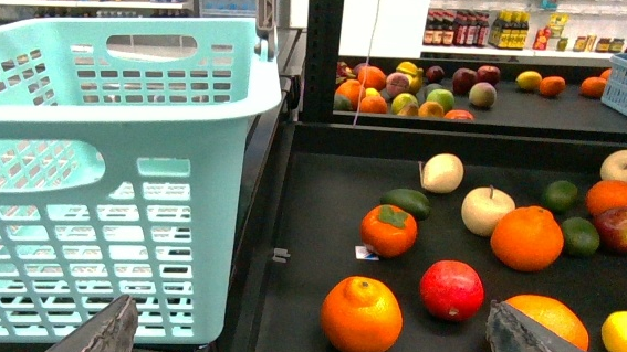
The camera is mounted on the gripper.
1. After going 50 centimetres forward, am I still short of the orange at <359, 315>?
No
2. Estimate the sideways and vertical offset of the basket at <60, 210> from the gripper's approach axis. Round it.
Left by 13 centimetres; down by 5 centimetres
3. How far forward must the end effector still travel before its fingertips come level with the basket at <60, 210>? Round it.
14 centimetres
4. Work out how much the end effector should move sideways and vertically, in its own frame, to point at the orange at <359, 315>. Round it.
Right by 9 centimetres; down by 27 centimetres
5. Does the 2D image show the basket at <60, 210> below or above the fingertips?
Above
